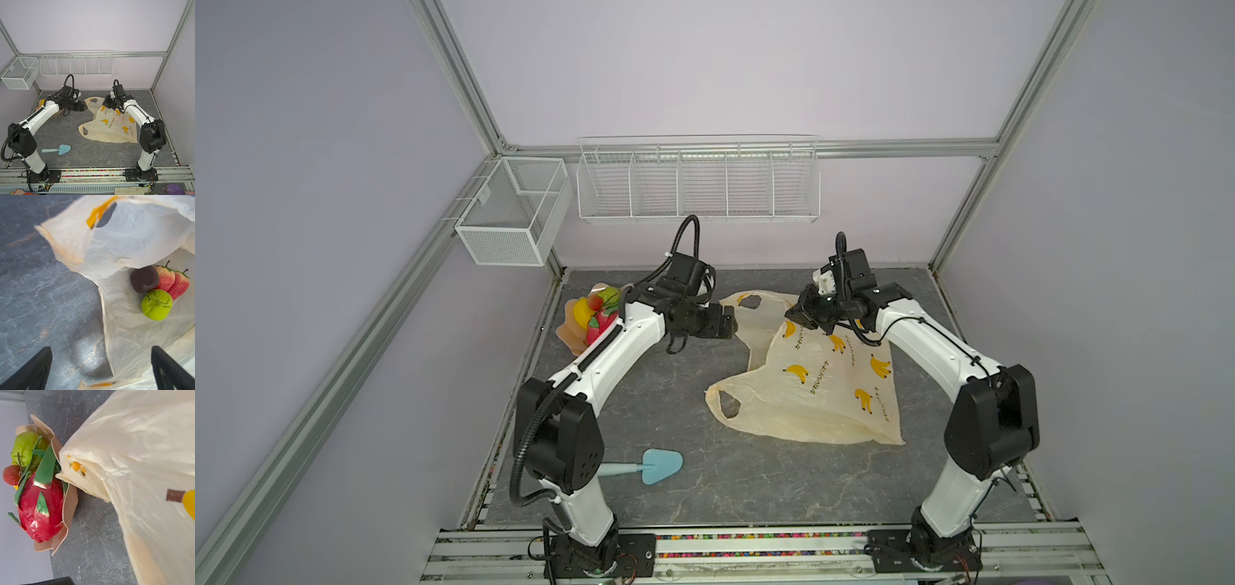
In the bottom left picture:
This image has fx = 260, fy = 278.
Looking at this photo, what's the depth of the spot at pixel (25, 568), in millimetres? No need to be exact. The spot at pixel (25, 568) sits about 745 millimeters away.
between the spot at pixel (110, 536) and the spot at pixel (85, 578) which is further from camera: The spot at pixel (85, 578) is further away.
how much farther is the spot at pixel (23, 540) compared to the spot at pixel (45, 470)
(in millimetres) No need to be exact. By about 273 millimeters.
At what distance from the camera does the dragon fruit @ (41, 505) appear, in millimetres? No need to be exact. That's 484 millimeters.
